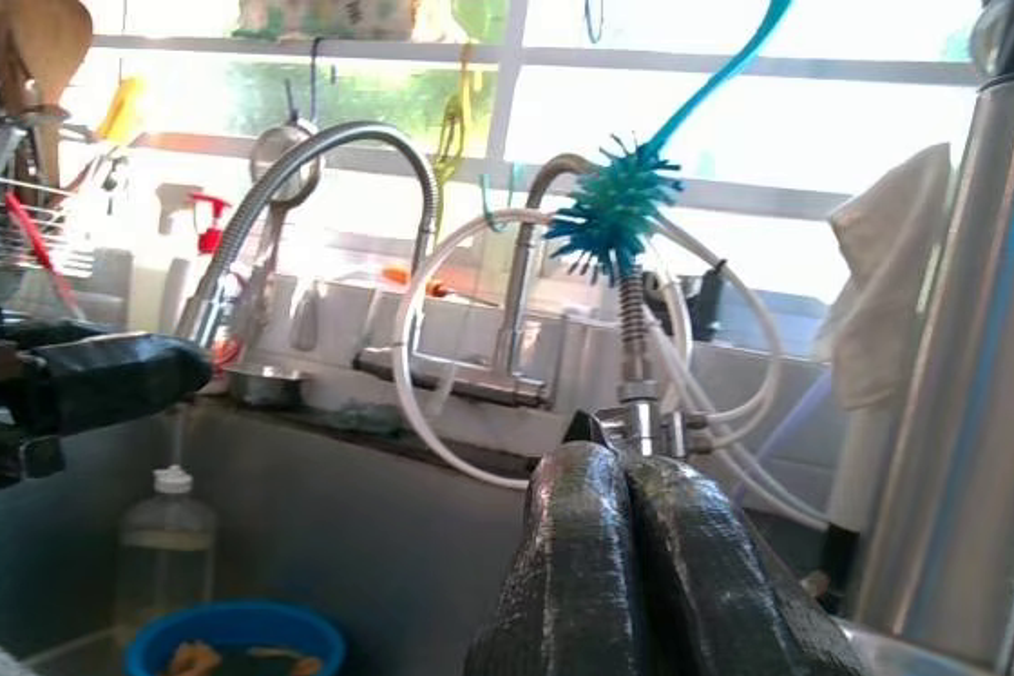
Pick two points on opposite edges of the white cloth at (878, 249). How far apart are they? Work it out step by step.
True span ~ 14.7 cm
Edges: (840, 403), (900, 166)
Apparent span = sqrt((900 - 840)**2 + (403 - 166)**2) = 244 px
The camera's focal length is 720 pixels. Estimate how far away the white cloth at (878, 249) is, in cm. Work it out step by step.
Distance from the camera = focal length * true span / apparent span = 720 * 14.7 / 244 = 43.4 cm
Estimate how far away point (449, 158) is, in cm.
67.0
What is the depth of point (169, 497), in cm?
65.2
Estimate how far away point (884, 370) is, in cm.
40.8
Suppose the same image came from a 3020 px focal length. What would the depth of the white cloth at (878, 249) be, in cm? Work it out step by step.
Distance from the camera = focal length * true span / apparent span = 3020 * 14.7 / 244 = 181.9 cm
